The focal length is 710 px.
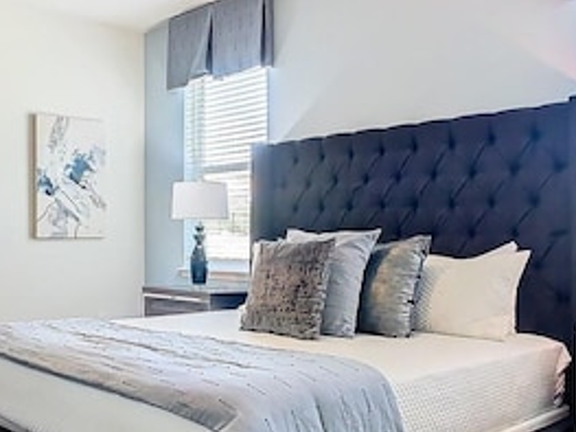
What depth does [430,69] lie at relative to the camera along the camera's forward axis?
3856mm

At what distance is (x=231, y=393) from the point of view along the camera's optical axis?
180 centimetres

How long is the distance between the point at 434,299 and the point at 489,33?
136 centimetres

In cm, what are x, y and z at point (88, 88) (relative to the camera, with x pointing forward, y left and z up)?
(513, 148, 93)

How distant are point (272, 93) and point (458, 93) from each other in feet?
4.26

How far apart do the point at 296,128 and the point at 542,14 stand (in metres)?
1.53

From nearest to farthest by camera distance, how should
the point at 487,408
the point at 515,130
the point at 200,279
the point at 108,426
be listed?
the point at 108,426, the point at 487,408, the point at 515,130, the point at 200,279

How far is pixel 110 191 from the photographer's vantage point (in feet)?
17.3

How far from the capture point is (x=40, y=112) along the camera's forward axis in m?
4.84

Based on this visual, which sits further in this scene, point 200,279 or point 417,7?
point 200,279

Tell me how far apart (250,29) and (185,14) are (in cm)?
70

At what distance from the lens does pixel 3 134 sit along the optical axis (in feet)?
15.3

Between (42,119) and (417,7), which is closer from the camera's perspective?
(417,7)

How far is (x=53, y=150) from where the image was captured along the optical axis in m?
4.89

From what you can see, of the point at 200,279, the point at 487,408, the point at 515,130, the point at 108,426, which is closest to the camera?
the point at 108,426

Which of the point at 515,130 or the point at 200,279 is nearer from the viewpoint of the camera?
the point at 515,130

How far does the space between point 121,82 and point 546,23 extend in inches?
122

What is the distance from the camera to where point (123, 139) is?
536 cm

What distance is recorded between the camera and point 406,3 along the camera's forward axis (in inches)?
155

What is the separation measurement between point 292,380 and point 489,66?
2.28 m

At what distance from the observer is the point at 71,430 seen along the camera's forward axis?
2193mm

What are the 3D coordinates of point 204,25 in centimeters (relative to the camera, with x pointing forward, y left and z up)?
(488, 59, 130)

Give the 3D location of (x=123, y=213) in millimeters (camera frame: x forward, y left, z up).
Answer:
(5355, 1273, 15)
